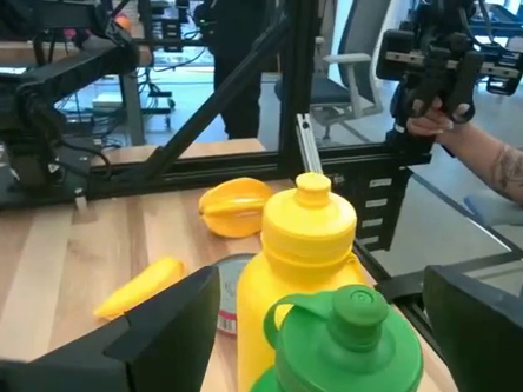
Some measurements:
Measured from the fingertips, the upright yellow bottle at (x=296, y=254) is 7.3 cm away.
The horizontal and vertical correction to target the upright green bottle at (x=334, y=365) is 0.3 cm right and 3.1 cm down.
